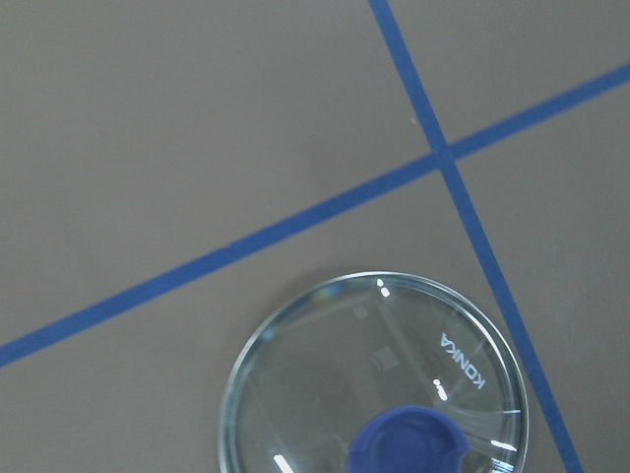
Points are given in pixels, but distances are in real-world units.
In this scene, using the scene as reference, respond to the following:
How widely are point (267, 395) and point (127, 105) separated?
17.2 cm

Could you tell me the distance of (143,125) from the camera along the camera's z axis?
0.241 m

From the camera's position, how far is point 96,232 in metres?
0.239

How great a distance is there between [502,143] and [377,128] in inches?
2.96

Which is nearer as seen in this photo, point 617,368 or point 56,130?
point 56,130

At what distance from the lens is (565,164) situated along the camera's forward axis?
27.2cm

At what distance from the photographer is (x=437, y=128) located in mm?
261

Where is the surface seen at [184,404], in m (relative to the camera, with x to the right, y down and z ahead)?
(-0.070, 0.090, 0.247)

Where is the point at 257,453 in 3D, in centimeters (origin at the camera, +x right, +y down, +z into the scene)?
(-3.1, 11.8, 25.0)

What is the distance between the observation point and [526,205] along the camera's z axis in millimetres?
269

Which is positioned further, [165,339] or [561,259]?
[561,259]

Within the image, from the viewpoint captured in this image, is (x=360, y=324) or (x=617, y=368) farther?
(x=617, y=368)

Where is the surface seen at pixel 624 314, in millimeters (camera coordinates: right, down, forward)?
(190, 47, 279)

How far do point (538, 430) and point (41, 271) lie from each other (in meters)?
0.294

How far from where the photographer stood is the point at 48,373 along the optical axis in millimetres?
238

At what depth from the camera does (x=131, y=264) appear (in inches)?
9.53

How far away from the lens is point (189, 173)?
0.803ft

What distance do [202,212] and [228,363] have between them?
83 mm

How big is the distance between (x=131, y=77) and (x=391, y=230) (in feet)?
0.532

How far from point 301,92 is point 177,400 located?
7.11 inches

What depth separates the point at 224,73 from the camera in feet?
0.806
